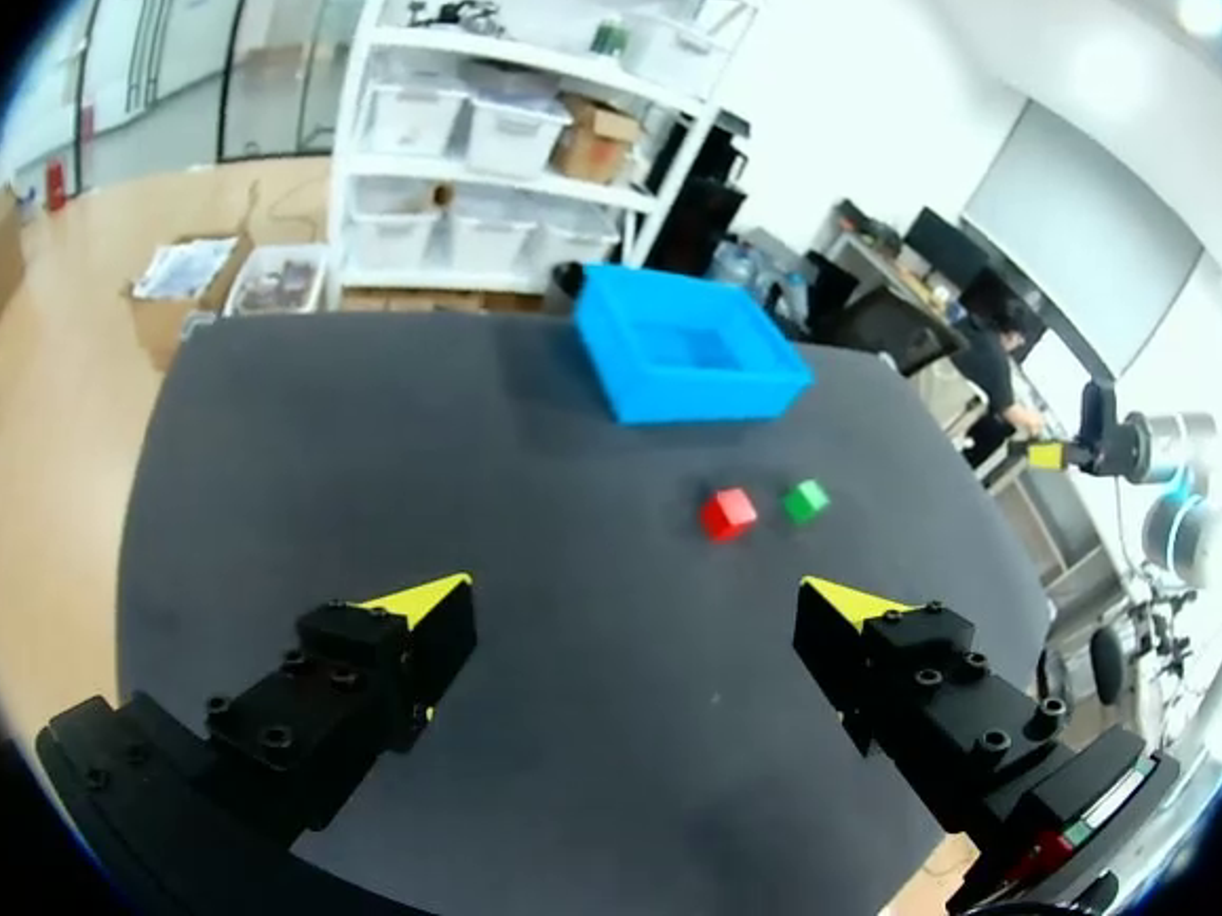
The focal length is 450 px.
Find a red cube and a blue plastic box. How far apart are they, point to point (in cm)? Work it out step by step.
Red cube: at (727, 516), depth ≈ 34.5 cm
Blue plastic box: at (684, 347), depth ≈ 53.9 cm
Offset in the image plane ≈ 16.6 cm
Depth offset = 53.9 − 34.5 = 19.4 cm
Straight-line distance = √(offset in the image plane² + depth offset²) = √(16.6² + 19.4²) = 25.5 cm
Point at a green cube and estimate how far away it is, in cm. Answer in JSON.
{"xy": [807, 503], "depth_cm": 39.9}
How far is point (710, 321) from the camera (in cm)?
57.5
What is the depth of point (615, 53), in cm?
106.8
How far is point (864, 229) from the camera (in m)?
2.234
